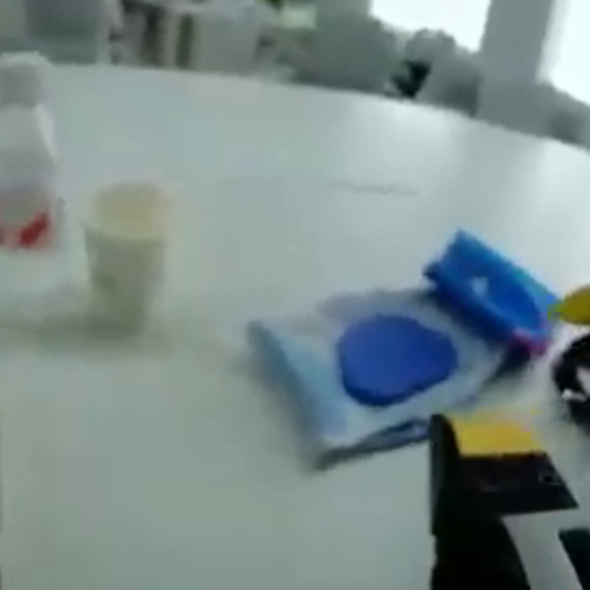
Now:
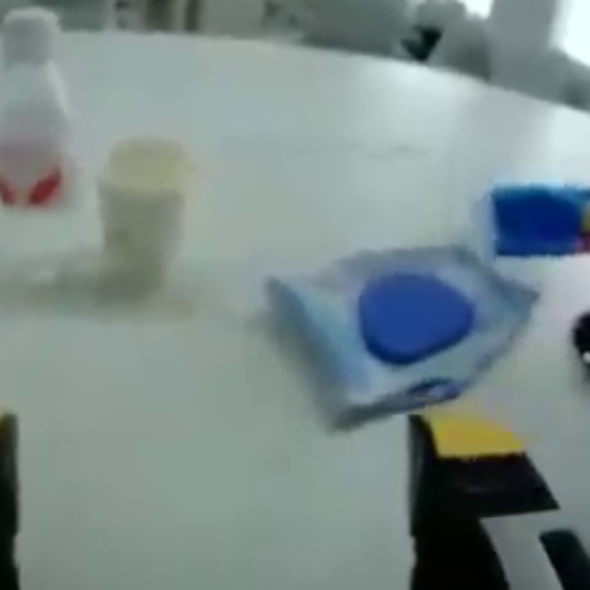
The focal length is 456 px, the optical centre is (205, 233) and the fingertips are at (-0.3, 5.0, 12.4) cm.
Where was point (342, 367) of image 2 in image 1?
[321, 409]
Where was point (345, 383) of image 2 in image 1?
[323, 425]
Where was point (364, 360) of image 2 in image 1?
[343, 402]
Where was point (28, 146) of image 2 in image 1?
[17, 190]
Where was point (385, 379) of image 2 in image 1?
[363, 420]
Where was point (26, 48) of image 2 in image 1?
[18, 91]
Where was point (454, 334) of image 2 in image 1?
[433, 376]
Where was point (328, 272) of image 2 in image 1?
[310, 314]
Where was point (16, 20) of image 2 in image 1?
[7, 65]
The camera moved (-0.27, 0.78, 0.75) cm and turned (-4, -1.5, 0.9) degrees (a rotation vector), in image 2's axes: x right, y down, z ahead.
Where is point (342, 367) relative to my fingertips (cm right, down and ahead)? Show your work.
Match in image 1: (321, 409)
Lens distortion: too large to triangulate
Depth by eye ~ 24.9 cm
Right of the camera ~ 8.0 cm
Down from the camera ~ 7.8 cm
Offset = (right, down, depth) - fingertips = (8.0, 7.8, 24.9) - (-0.3, 5.0, 12.4) = (8.3, 2.8, 12.5) cm
If I closed now, would that point be between the fingertips? no
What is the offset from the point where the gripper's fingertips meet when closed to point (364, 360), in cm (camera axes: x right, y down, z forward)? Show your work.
Match in image 1: (343, 402)
Lens distortion: too large to triangulate
Depth by eye ~ 26.2 cm
Right of the camera ~ 9.8 cm
Down from the camera ~ 7.9 cm
Offset = (right, down, depth) - fingertips = (9.8, 7.9, 26.2) - (-0.3, 5.0, 12.4) = (10.1, 2.9, 13.8) cm
If I closed now, would that point be between the fingertips? no
